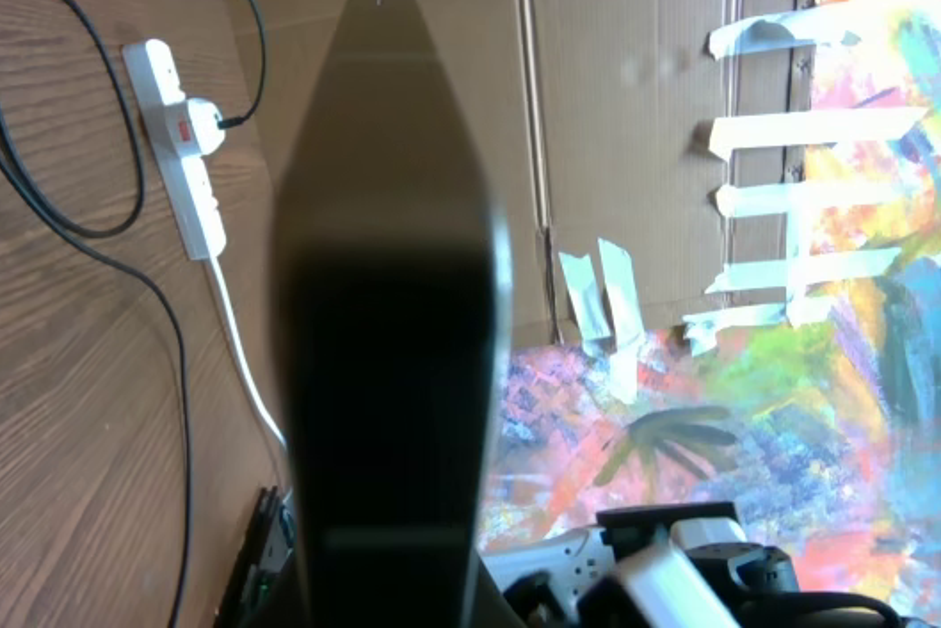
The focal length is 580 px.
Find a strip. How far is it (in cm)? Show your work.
Location: (865, 123)
Edges: (709, 139), (918, 120)
Size in the image = √((918 - 709)² + (139 - 120)²) = 210 px
Actual size ≈ 34.1 cm
Distance from the camera = focal length · actual size / size in the image = 580 · 34.1 / 210 = 94.2 cm
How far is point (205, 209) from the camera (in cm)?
58.2
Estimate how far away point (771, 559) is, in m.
0.311
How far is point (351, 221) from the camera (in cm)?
4.4
